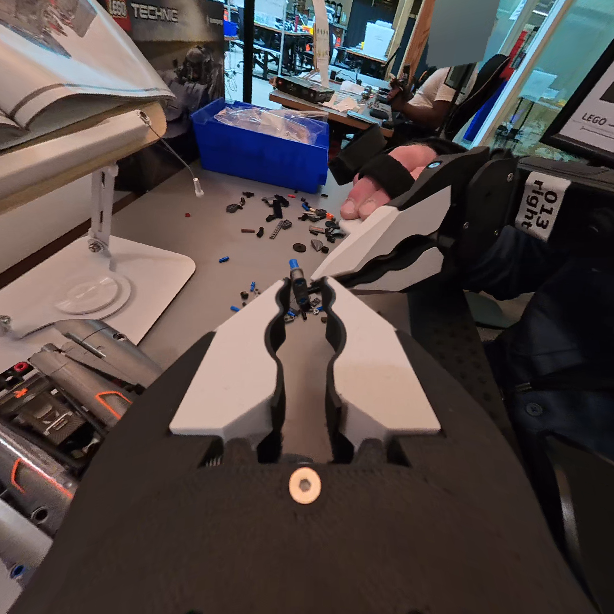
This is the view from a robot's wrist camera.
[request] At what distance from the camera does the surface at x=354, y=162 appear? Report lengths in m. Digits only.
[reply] 0.232
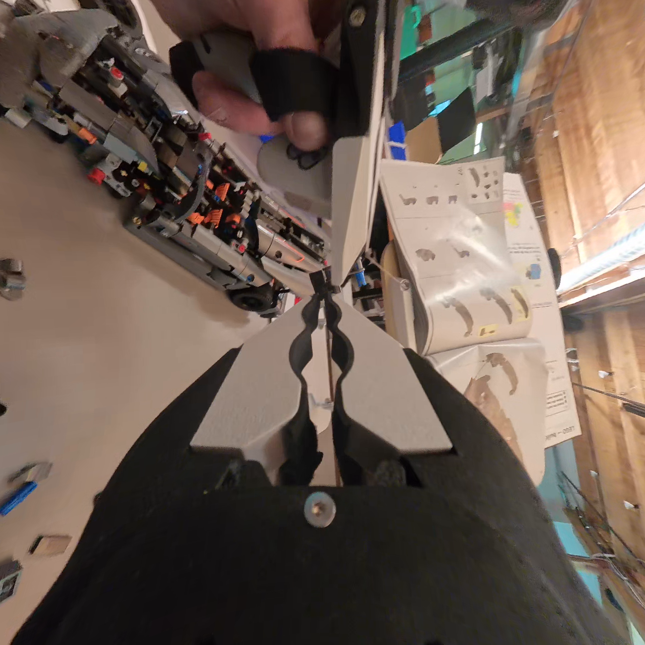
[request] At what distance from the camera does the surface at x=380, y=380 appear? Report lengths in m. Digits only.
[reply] 0.082
